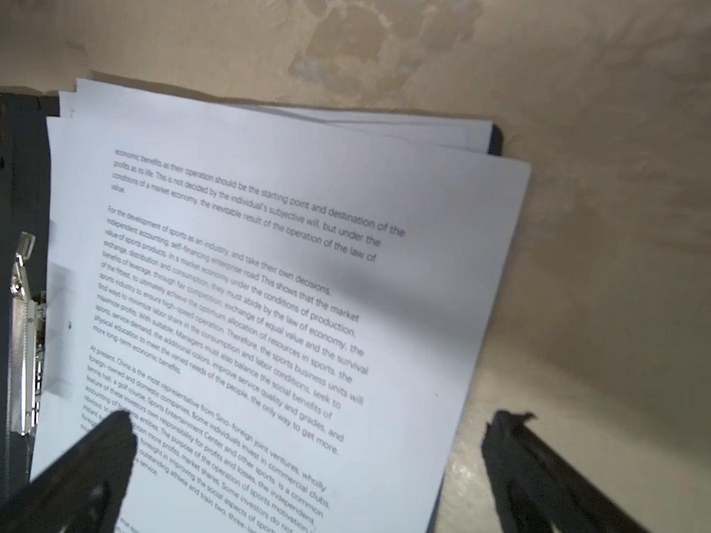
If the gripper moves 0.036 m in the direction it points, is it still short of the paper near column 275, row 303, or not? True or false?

True

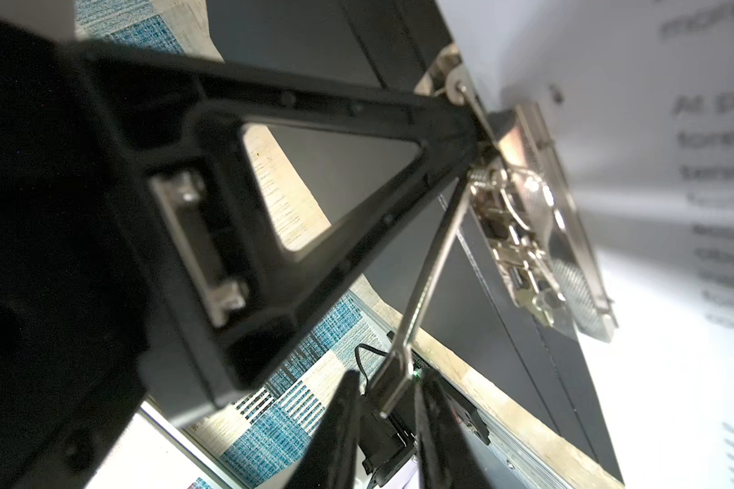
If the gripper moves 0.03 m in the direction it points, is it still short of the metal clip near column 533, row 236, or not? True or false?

False

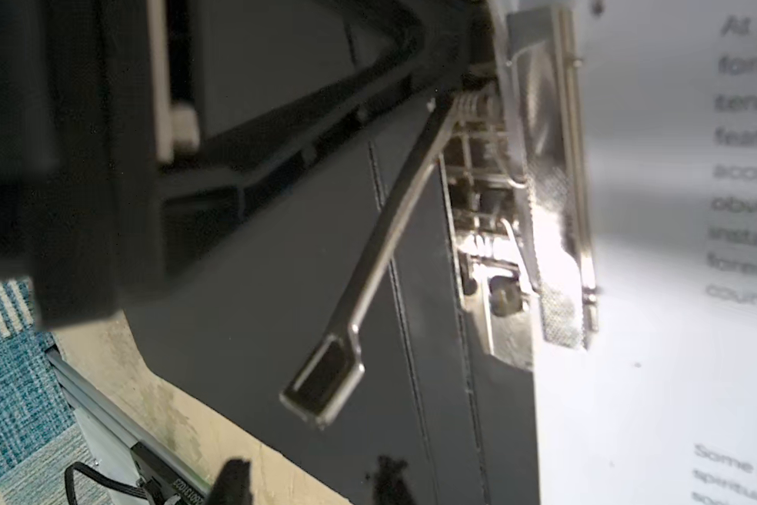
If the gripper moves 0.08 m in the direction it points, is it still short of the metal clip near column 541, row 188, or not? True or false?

False

